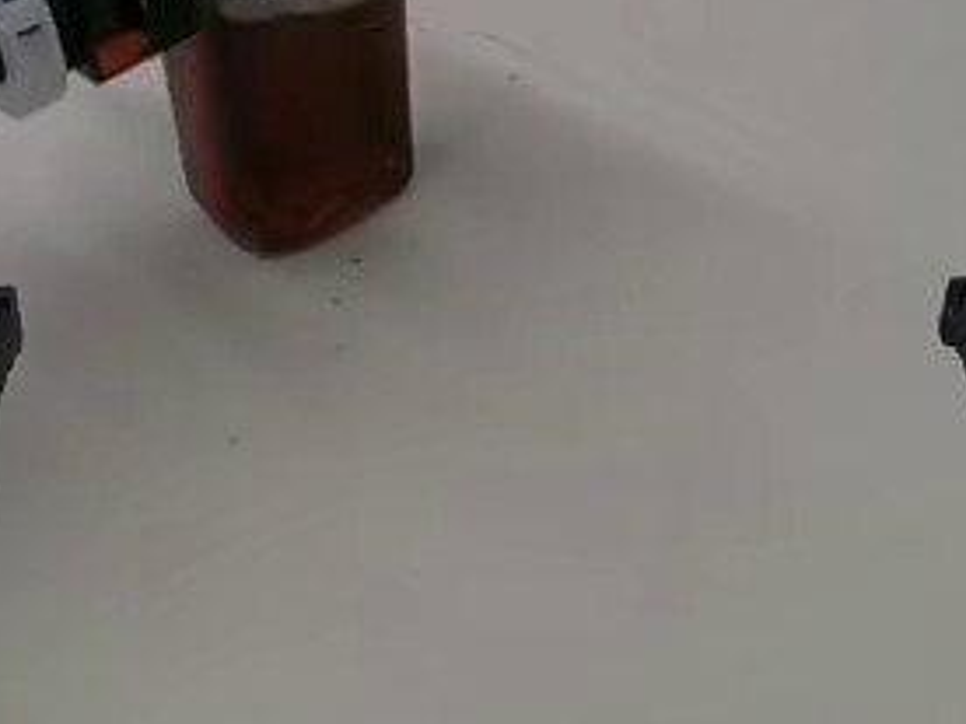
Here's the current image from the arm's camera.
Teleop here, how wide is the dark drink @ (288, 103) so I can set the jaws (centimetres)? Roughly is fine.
~6 cm.
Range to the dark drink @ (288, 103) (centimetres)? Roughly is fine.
~35 cm.
